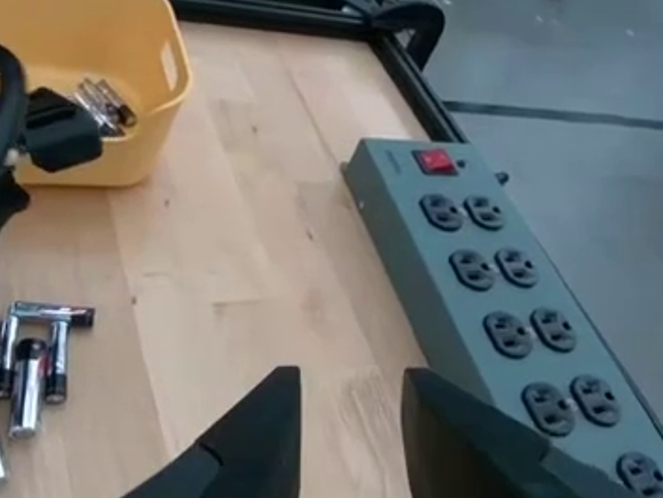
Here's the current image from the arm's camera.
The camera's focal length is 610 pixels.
In a 180-degree rotated copy of this photo, is the gripper to the left of the power strip? no
Which word, right or left, makes 'the power strip is not to the ___ of the gripper' true from the camera's view? left
